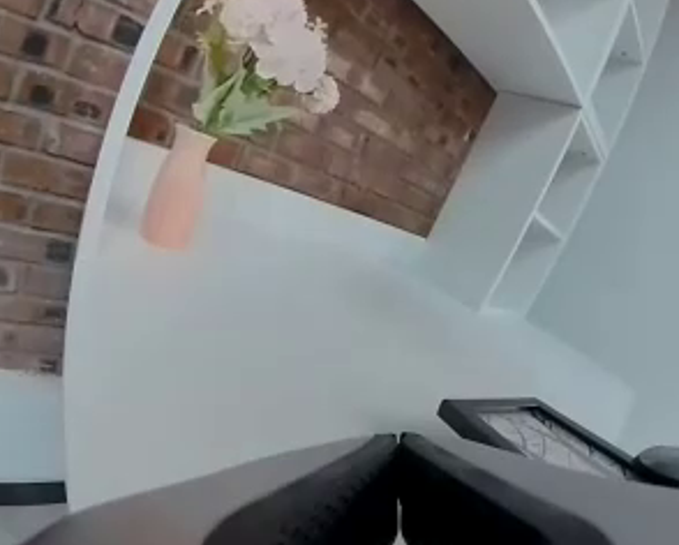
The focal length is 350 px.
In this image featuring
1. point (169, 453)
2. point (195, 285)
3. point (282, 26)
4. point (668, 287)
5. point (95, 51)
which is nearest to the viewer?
point (169, 453)

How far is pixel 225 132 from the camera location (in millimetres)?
365

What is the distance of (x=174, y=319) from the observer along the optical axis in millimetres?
285

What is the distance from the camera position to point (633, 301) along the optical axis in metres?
0.897

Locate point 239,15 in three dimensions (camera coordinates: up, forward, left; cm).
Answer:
(22.6, 26.8, 9.6)

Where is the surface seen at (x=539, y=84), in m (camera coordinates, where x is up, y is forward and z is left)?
(0.406, 0.613, -0.415)

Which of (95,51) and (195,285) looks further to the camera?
(95,51)

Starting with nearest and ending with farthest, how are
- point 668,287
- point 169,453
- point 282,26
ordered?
point 169,453, point 282,26, point 668,287

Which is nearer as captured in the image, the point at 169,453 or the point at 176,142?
the point at 169,453

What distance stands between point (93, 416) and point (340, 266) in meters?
0.471

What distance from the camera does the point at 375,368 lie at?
353 millimetres

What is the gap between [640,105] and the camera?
91.0 centimetres

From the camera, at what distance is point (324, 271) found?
0.557 meters

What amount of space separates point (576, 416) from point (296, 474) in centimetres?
52.2

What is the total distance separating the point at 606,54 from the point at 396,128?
51.2 cm

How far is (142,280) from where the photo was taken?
1.025ft

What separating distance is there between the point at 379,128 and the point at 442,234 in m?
0.300

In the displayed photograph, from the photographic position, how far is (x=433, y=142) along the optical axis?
84.4cm

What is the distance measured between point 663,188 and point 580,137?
50.2cm

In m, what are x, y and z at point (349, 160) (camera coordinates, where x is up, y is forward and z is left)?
(0.245, 0.747, -0.019)

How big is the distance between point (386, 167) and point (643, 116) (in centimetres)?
101.4

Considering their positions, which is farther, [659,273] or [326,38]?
[659,273]

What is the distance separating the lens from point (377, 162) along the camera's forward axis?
0.789 metres
